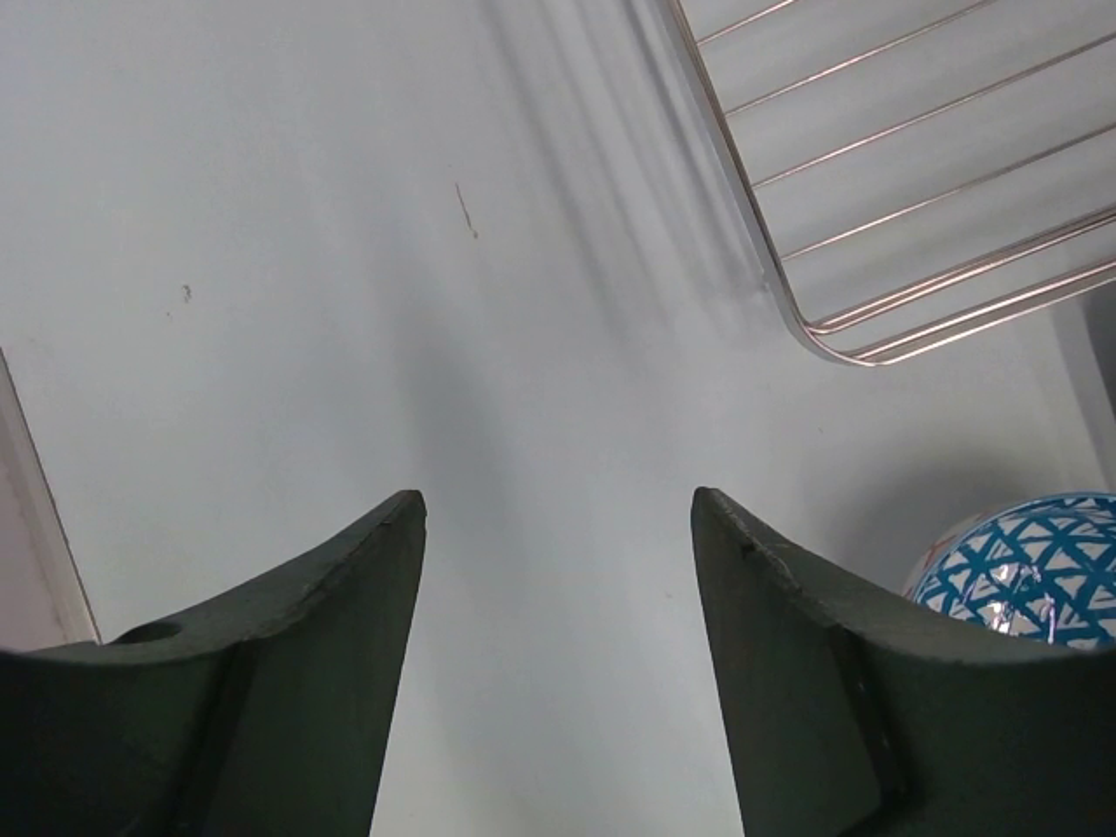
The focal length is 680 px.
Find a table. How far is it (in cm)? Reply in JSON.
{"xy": [316, 264], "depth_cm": 31.0}
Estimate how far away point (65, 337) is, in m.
0.329
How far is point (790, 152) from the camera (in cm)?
27.9
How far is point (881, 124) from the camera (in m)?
0.274
